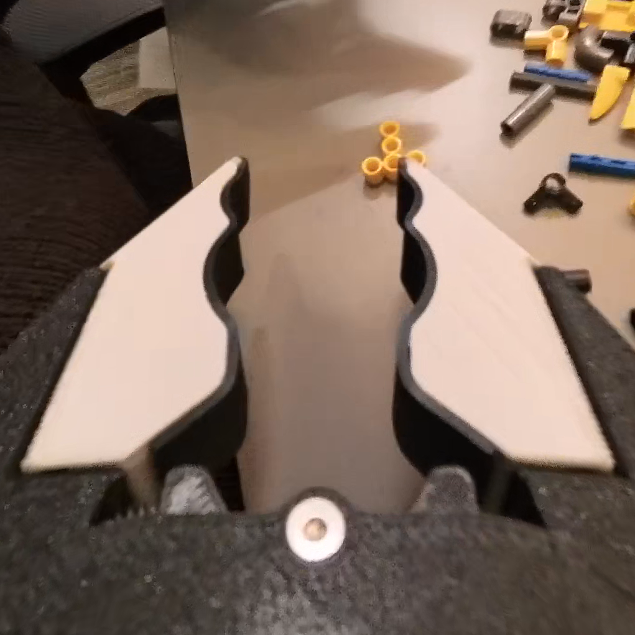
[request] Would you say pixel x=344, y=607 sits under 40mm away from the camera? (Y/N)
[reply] N
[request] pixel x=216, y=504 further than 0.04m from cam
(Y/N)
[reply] Y
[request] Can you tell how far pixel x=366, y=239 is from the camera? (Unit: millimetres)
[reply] 179mm
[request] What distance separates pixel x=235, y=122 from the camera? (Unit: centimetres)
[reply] 21.0cm
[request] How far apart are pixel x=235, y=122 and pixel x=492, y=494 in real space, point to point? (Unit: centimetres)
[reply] 18.6cm
